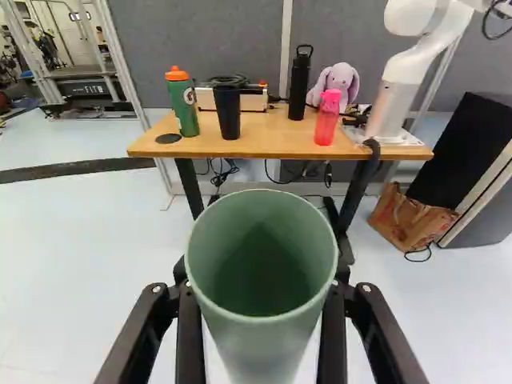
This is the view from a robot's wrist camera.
Roughly how far is the green cup from the pink bottle in the actual scene (inches)?
Answer: 26.6 inches
Out of the green cup and the table, which one is the farther away?
Answer: the table
Please work out how wide the black tumbler is. Use inches.
Answer: 3.2 inches
